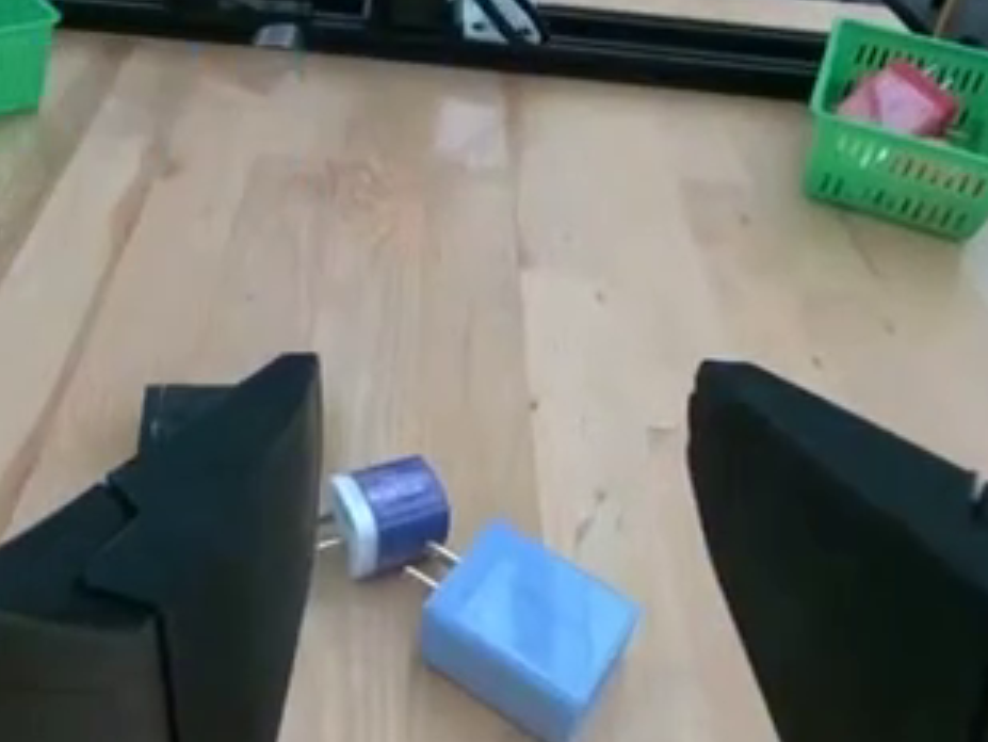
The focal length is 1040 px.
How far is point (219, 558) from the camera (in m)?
0.07
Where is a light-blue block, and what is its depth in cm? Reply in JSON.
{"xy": [529, 622], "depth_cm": 31.2}
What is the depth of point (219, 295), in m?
0.46
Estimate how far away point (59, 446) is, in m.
0.39
